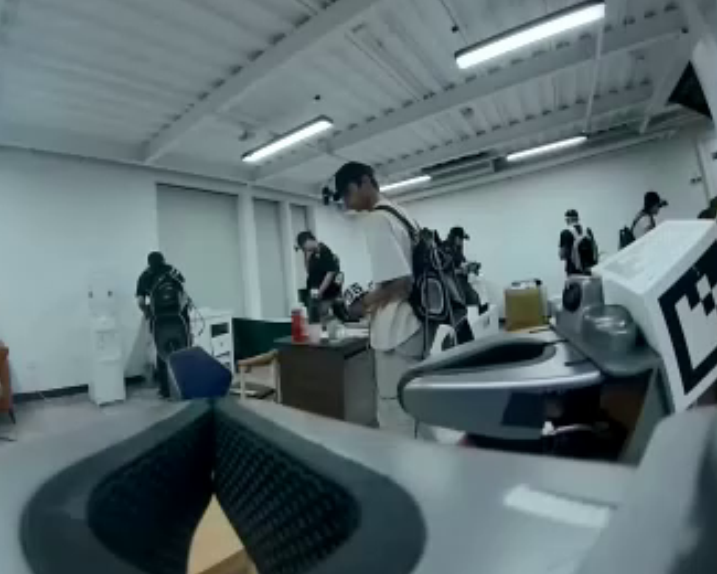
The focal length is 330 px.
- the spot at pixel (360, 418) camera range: 2.138 meters
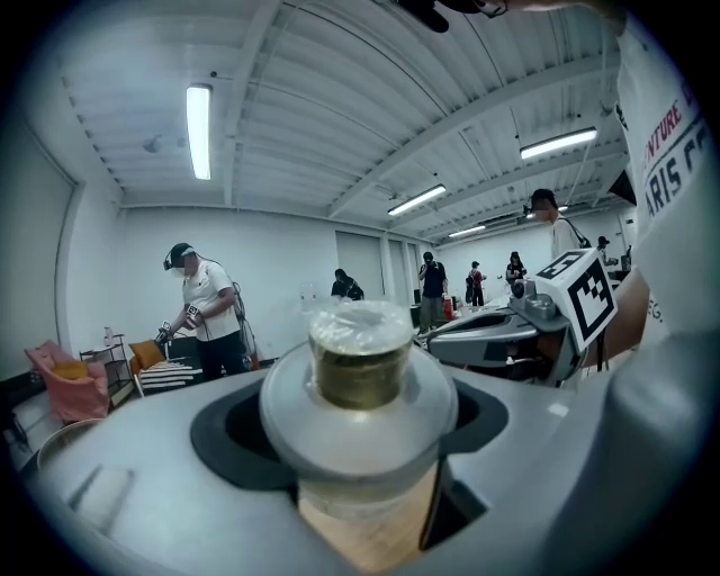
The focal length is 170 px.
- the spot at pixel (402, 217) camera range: 4.290 meters
